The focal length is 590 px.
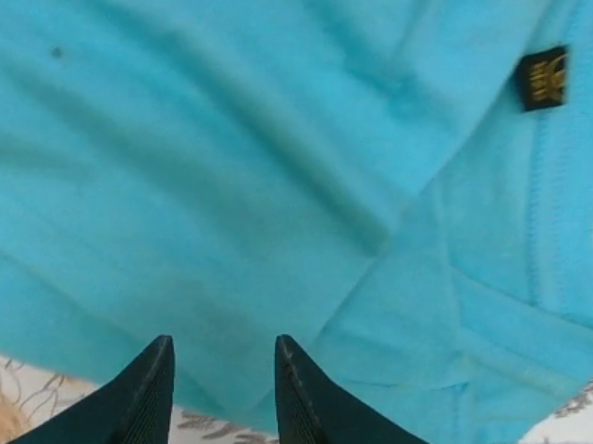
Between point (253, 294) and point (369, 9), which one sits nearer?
point (369, 9)

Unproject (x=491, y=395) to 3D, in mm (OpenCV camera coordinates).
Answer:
(64, 58, 198)

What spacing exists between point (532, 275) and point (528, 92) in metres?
0.06

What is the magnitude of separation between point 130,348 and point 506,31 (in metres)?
0.15

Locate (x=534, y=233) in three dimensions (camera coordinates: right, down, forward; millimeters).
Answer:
(75, 4, 195)

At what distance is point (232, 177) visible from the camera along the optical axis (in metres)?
0.19

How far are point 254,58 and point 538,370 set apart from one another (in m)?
0.14

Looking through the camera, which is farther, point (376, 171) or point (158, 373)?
point (376, 171)

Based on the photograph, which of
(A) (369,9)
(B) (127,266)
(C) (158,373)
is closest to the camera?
(C) (158,373)

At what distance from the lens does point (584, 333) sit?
19.4 cm

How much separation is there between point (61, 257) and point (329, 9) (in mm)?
116

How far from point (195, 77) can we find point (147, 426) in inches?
4.67

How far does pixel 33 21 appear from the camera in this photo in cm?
17.8

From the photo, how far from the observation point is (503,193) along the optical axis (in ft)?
0.63

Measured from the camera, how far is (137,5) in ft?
0.58

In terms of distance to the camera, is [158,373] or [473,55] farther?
[473,55]

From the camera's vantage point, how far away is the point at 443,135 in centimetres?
18.1

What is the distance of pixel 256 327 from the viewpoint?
194 millimetres

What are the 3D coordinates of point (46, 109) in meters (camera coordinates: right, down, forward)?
(-0.081, -0.037, 0.184)

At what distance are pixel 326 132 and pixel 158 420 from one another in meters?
0.11

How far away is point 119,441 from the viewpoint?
0.08 metres

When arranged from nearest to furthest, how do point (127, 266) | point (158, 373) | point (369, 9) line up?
point (158, 373), point (369, 9), point (127, 266)

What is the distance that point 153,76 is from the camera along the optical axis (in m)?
0.18
